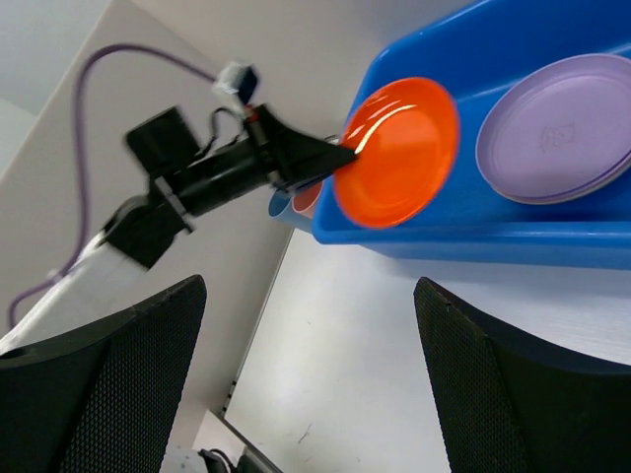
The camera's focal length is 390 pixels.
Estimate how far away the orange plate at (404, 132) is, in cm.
35.9
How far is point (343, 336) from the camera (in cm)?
66.2
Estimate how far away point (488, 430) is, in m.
0.081
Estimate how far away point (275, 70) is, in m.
0.840
